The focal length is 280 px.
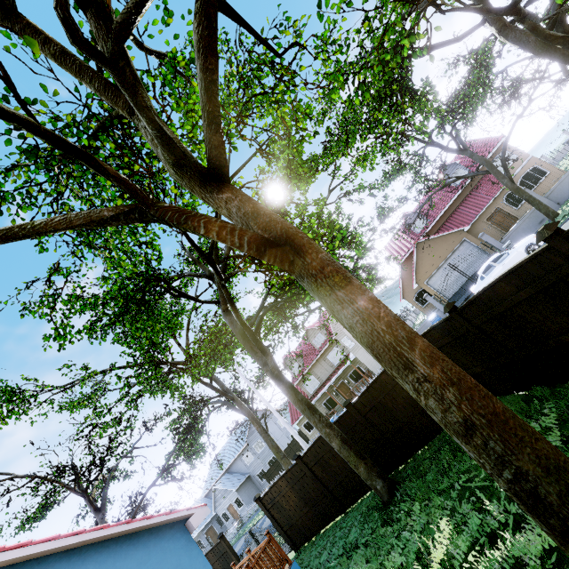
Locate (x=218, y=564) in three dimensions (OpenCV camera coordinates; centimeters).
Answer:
(-331, 1402, 1422)

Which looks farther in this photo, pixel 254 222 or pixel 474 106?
pixel 474 106

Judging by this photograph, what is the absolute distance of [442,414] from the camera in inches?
90.4

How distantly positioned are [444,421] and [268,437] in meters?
29.7

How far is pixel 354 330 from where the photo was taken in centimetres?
273

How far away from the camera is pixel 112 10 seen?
538cm

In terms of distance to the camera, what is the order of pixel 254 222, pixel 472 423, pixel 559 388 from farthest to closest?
pixel 559 388, pixel 254 222, pixel 472 423

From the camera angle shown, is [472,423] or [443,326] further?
[443,326]

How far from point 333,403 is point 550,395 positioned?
95.3ft

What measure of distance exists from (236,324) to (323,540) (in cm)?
838

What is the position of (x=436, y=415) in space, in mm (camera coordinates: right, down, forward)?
(1263, 1093, 2371)

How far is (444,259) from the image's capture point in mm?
25969

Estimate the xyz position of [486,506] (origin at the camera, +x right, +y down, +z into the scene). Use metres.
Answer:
(3.70, 4.05, 5.20)

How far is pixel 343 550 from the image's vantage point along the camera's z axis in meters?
8.39

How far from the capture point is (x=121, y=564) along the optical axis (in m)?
6.69

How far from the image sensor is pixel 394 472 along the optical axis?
31.8ft

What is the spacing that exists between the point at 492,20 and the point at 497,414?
38.7 feet

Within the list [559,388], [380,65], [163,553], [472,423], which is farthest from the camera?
[163,553]

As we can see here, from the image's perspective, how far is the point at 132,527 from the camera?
23.3 ft

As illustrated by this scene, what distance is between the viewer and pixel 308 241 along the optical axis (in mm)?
3107

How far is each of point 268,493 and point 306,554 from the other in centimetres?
246

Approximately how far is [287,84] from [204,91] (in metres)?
3.16

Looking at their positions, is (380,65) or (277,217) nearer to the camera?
(277,217)
